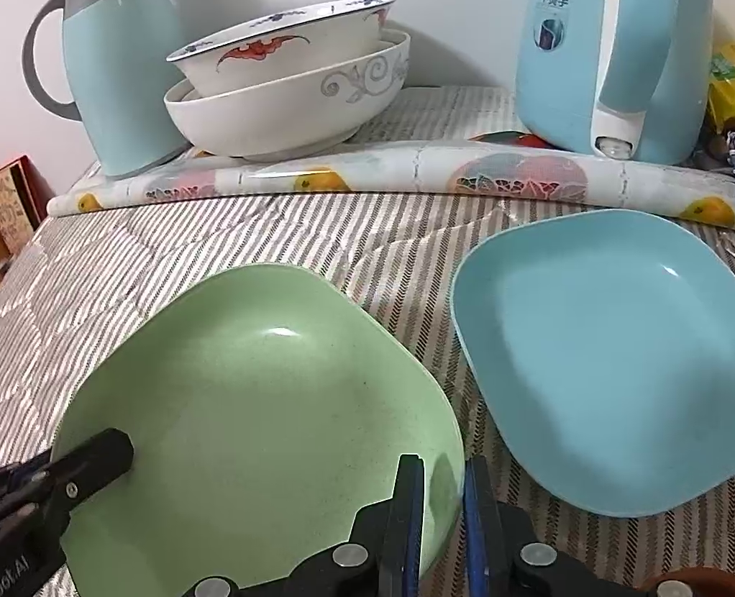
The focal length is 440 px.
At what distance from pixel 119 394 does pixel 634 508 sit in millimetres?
202

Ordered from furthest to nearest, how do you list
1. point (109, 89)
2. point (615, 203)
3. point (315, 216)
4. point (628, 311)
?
point (109, 89) > point (315, 216) > point (615, 203) > point (628, 311)

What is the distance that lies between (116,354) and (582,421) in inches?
7.59

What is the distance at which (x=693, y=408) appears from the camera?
14.5cm

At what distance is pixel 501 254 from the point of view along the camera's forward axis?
0.649ft

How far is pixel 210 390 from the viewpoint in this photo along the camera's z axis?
0.171 m

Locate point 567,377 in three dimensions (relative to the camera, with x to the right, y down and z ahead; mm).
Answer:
(83, 32, 169)

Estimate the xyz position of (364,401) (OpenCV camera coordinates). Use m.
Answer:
(-0.002, 0.037, 0.159)

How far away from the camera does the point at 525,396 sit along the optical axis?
0.544 ft

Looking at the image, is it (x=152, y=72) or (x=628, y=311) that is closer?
(x=628, y=311)

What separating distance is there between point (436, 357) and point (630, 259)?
112 millimetres

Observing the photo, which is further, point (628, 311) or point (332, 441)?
point (628, 311)

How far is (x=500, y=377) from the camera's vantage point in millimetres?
169

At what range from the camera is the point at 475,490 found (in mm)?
92

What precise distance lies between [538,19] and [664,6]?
0.113 meters

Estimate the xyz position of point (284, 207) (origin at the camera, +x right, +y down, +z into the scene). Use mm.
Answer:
(-57, -61, 291)

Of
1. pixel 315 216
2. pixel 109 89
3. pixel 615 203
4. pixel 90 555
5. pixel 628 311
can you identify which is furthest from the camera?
pixel 109 89

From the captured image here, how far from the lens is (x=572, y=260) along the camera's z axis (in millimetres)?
201

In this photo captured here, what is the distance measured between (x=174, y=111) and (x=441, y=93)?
0.772ft

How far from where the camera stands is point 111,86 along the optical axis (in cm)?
31.9

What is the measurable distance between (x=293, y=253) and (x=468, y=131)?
0.170m

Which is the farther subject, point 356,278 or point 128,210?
point 128,210

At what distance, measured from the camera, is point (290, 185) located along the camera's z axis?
11.26 inches
